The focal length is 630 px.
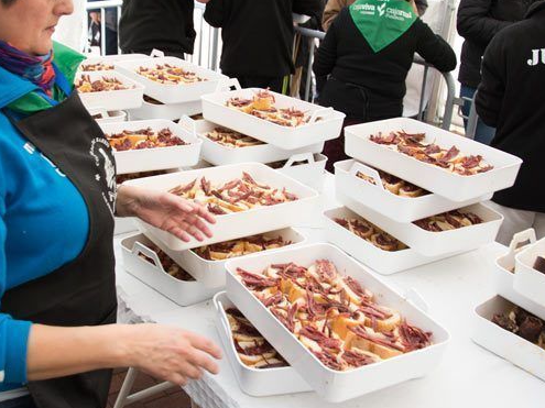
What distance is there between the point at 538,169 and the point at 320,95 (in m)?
1.44

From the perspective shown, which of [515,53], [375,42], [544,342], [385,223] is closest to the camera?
[544,342]

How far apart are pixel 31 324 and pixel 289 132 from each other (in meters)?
1.41

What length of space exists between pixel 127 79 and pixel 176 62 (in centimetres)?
47

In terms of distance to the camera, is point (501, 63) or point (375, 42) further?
point (375, 42)

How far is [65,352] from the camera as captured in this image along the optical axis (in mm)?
1110

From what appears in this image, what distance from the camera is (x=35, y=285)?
1246mm

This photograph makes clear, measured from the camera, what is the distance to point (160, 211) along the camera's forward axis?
170 centimetres

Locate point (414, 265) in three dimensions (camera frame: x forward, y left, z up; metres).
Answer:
(2.04, -0.45, -0.19)

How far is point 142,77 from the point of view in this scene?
117 inches

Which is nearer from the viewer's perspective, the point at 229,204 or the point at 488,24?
the point at 229,204

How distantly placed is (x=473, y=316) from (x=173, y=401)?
155cm

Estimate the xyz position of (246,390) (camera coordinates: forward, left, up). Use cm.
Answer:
(144, 6, -42)

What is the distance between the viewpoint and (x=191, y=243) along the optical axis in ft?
5.50

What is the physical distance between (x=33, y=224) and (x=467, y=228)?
1.34 m

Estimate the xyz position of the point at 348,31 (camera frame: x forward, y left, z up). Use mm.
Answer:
(3554, -424, 969)

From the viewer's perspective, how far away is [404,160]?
2.01m

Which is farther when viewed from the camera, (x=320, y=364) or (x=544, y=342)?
(x=544, y=342)

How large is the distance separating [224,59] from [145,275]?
281 cm

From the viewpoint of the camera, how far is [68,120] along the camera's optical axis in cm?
132

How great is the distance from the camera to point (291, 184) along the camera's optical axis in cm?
205

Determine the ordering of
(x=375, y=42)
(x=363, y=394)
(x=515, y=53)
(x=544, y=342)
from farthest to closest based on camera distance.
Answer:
(x=375, y=42)
(x=515, y=53)
(x=544, y=342)
(x=363, y=394)

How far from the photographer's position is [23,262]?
119cm
